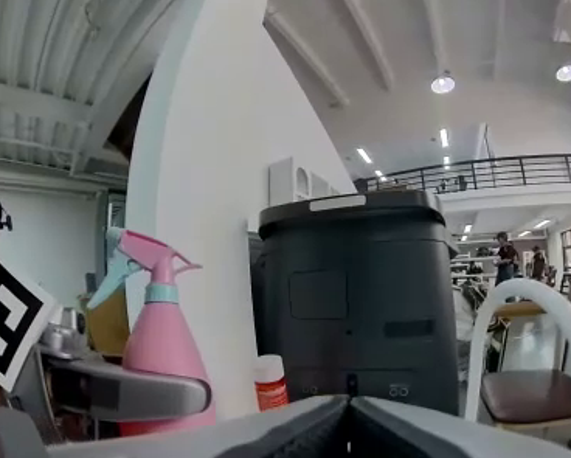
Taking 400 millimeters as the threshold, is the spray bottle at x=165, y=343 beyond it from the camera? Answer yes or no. no
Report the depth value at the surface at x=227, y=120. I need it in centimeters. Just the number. 64.5
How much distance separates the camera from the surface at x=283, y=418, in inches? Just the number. 2.8
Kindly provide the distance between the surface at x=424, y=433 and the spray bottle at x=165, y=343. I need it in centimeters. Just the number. 18.7
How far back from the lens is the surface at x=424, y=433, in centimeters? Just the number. 4.7
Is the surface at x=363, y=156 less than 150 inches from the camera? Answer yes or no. no
